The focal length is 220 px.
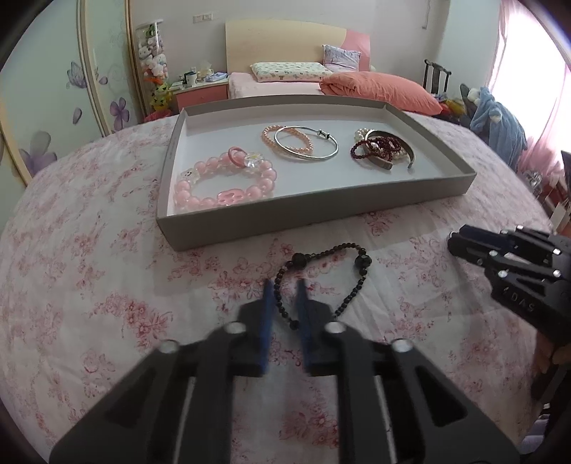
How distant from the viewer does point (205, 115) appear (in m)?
0.248

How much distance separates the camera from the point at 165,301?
0.387ft

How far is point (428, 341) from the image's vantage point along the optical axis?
107 millimetres

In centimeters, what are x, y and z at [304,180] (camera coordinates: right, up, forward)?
(1.7, 4.7, 19.3)

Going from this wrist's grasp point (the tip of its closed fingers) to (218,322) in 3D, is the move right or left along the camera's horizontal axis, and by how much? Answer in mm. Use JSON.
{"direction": "left", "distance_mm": 37}

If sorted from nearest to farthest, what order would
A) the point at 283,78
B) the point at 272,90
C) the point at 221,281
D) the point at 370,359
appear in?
the point at 370,359
the point at 221,281
the point at 272,90
the point at 283,78

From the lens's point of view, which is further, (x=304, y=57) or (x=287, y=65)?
(x=304, y=57)

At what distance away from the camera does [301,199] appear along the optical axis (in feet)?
0.440

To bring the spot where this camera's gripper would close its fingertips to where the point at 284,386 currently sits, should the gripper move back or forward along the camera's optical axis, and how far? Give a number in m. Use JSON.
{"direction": "back", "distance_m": 0.037}

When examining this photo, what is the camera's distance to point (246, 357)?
0.068m

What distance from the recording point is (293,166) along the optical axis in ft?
0.671

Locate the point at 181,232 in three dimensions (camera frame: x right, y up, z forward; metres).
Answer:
(-0.065, 0.000, 0.127)

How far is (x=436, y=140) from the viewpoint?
232mm

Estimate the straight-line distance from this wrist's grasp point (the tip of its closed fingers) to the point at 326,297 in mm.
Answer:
26

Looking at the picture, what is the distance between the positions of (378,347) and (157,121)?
1.342 feet

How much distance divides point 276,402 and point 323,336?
0.171 feet

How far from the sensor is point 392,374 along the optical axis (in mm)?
59

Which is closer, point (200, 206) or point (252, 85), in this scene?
point (200, 206)

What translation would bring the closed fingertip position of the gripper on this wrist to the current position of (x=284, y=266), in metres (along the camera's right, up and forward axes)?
(0.000, 0.013, 0.009)

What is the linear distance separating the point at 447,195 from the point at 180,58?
2248 mm

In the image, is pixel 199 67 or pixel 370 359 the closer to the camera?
pixel 370 359

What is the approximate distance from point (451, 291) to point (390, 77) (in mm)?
1457

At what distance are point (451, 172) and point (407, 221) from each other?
140 millimetres

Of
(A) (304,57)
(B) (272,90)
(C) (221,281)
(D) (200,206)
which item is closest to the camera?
(C) (221,281)

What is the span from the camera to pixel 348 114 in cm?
29.7

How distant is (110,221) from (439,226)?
1.011ft

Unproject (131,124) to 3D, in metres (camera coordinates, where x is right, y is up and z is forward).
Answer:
(-1.311, 0.927, 1.370)
